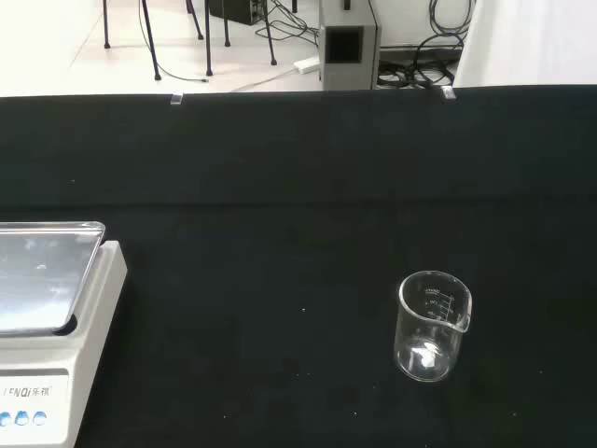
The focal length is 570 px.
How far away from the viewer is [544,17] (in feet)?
5.422

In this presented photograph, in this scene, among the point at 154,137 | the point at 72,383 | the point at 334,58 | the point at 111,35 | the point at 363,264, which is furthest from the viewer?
the point at 111,35

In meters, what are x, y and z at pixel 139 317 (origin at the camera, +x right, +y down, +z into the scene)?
(-0.184, 0.106, 0.650)

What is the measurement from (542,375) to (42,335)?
19.83 inches

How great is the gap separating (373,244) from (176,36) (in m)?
2.650

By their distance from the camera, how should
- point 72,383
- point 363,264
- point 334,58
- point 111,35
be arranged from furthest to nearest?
point 111,35 → point 334,58 → point 363,264 → point 72,383

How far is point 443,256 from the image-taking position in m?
0.728

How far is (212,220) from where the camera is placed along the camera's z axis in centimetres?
78.0

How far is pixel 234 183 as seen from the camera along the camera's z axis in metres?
0.847

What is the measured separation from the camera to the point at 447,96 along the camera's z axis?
3.450 ft

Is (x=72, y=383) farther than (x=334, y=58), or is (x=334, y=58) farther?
(x=334, y=58)

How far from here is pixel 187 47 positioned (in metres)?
2.971

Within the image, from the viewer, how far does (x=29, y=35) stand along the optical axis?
3.092 metres

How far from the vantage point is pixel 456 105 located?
102.4cm

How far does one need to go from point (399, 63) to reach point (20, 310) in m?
2.231

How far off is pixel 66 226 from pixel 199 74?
7.242 feet

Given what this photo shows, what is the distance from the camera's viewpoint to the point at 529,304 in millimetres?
666

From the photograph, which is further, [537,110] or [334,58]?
[334,58]

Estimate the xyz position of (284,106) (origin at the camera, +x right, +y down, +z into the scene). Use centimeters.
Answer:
(-3.1, -21.2, 102.4)

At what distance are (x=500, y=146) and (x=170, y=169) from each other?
525 mm

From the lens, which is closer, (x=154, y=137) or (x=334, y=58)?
(x=154, y=137)

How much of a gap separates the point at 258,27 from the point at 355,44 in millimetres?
1086

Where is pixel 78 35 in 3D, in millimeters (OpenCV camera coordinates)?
(-1199, -1026, 3104)
